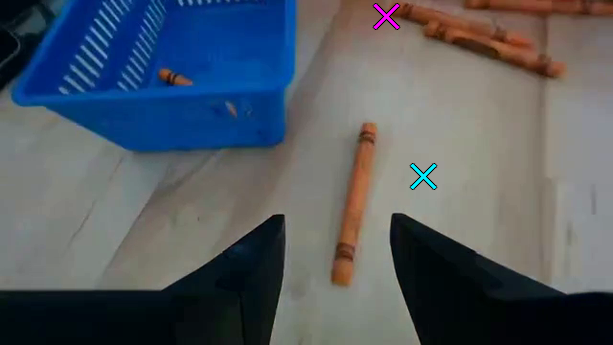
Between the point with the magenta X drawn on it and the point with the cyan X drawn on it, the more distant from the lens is the point with the magenta X drawn on it.
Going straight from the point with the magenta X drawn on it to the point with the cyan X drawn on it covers 0.128 m.
